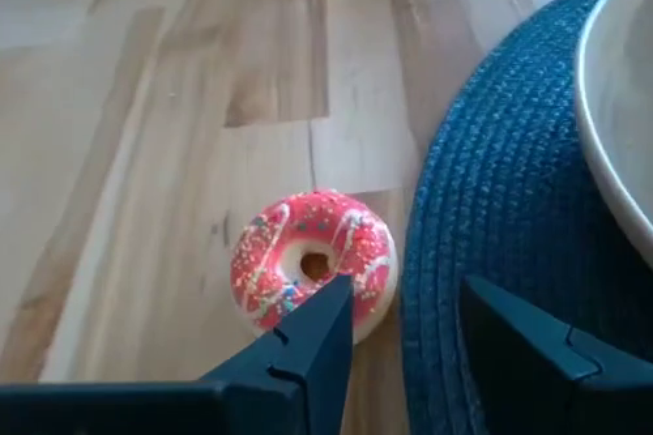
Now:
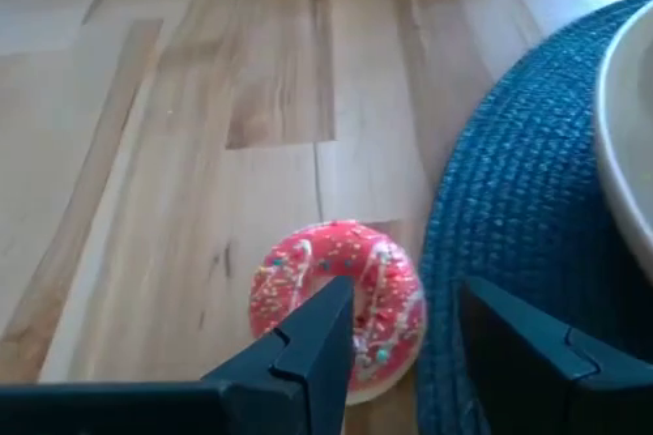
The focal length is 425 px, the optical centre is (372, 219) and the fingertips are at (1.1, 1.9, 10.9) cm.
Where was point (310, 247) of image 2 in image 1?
[288, 210]
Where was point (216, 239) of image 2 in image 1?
[215, 211]
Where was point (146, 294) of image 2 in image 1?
[151, 262]
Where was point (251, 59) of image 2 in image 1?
[248, 42]
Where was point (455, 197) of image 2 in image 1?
[443, 166]
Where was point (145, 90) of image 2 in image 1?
[148, 75]
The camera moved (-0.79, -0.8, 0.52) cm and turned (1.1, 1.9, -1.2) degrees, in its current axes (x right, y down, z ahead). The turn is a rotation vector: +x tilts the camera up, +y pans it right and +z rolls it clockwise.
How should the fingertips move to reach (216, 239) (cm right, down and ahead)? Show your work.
Match in image 1: (215, 211)
Lens distortion: small
Corrected for the turn = (215, 211) rotated by (-1.1, -1.9, 1.2) degrees = (199, 216)
Shift in y = 216 − 239 = -23 px
Pixels from centre = 216 − 219 = -3 px
Depth = (focal length × move down − pixels from centre × move ahead) ÷ shift = (425 × (-0.8) − (-3) × 0.52) ÷ (-23) = (-340 − (-1.56)) ÷ (-23) = -338.44 ÷ (-23) = 14.7 cm
Right of the camera = (x − centre x) × depth ÷ focal length = (216 − 372) × 14.7 ÷ 425 = -5.4 cm
Down from the camera = (y − centre y) × depth ÷ focal length = (239 − 219) × 14.7 ÷ 425 = 0.7 cm
From the fingertips = (right, down, depth) − fingertips = (-5.4, 0.7, 14.7) − (1.1, 1.9, 10.9) = (-6.5, -1.2, 3.8) cm
Is that point where the fingertips would close? no
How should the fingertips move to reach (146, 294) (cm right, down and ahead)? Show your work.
Match in image 1: (151, 262)
Lens distortion: small
Corrected for the turn = (151, 262) rotated by (-1.1, -1.9, 1.2) degrees = (131, 266)
Shift in y = 266 − 294 = -28 px
Pixels from centre = 266 − 219 = 47 px
Depth = (focal length × move down − pixels from centre × move ahead) ÷ shift = (425 × (-0.8) − 47 × 0.52) ÷ (-28) = (-340 − 24.44) ÷ (-28) = -364.44 ÷ (-28) = 13.0 cm
Right of the camera = (x − centre x) × depth ÷ focal length = (146 − 372) × 13.0 ÷ 425 = -6.9 cm
Down from the camera = (y − centre y) × depth ÷ focal length = (294 − 219) × 13.0 ÷ 425 = 2.3 cm
From the fingertips = (right, down, depth) − fingertips = (-6.9, 2.3, 13.0) − (1.1, 1.9, 10.9) = (-8.0, 0.4, 2.1) cm
Is that point where the fingertips would close? no
